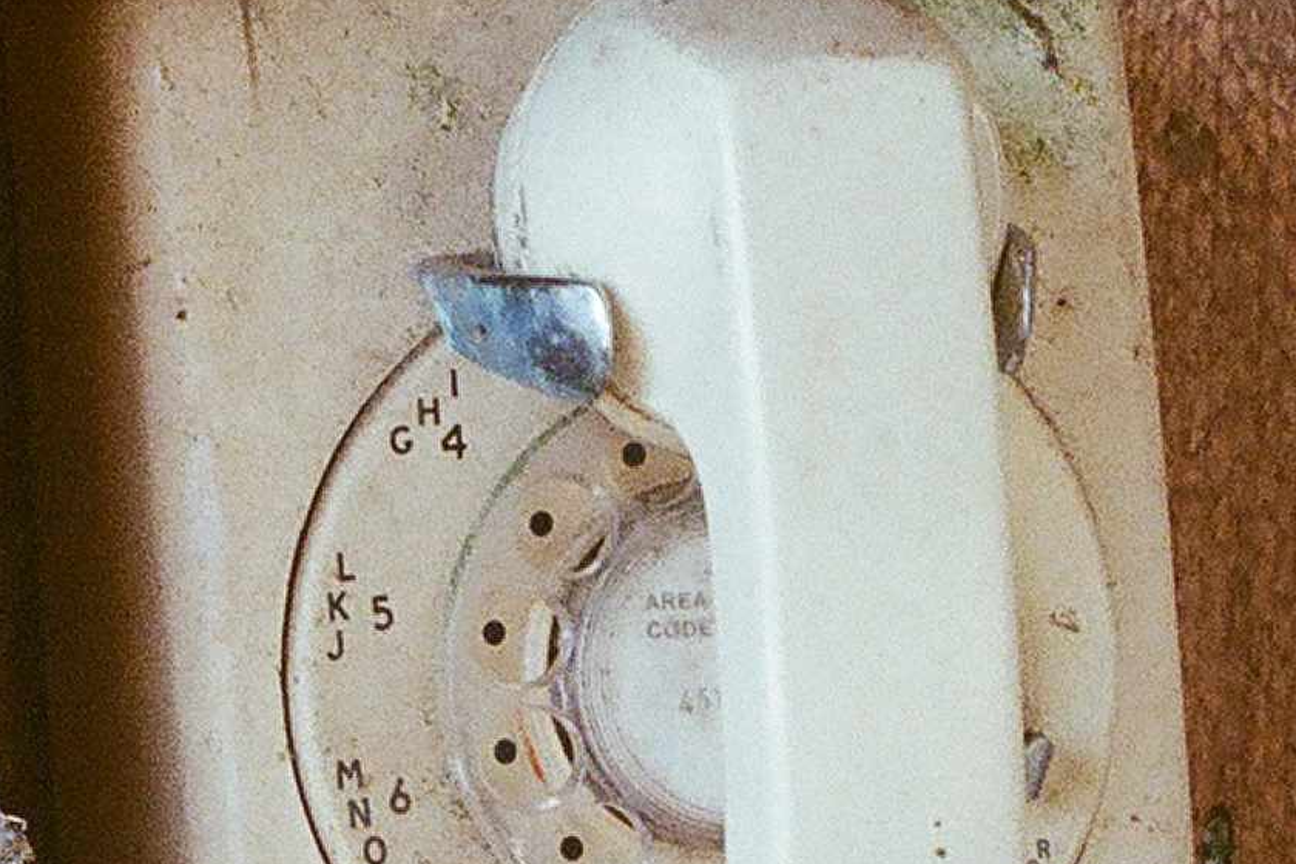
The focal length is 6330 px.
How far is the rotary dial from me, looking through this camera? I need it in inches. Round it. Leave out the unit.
27
